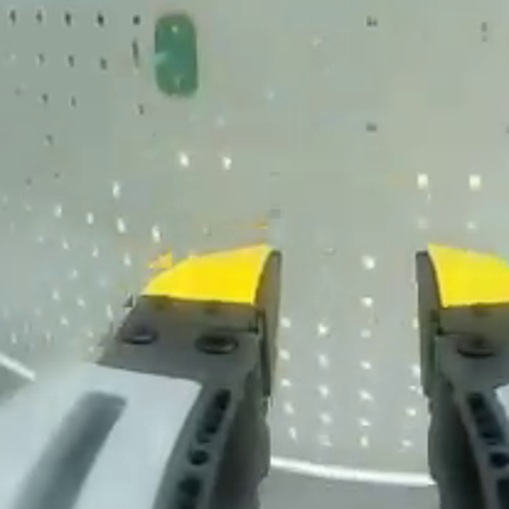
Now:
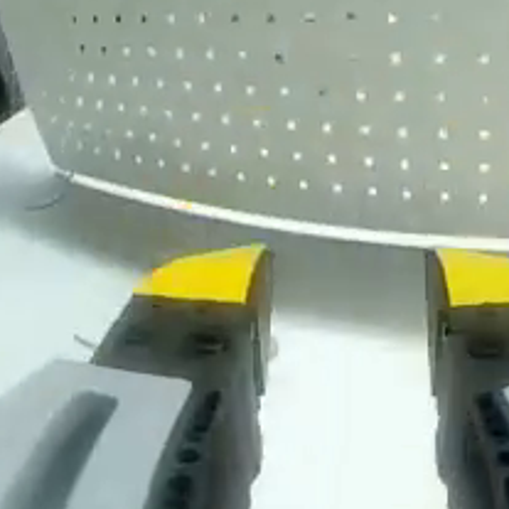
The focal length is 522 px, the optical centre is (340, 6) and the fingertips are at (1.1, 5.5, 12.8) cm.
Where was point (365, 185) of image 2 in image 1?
[317, 412]
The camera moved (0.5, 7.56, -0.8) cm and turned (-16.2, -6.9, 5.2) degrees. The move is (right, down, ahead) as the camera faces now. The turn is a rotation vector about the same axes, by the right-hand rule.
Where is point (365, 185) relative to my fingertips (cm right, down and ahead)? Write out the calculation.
In image 1: (317, 412)
Lens distortion: too large to triangulate
Estimated depth: about 34.5 cm
Right of the camera: about 1.7 cm
Down from the camera: about 12.4 cm
From the fingertips = (right, down, depth) - fingertips = (1.7, 12.4, 34.5) - (1.1, 5.5, 12.8) = (0.6, 6.9, 21.7) cm
Between the fingers? no
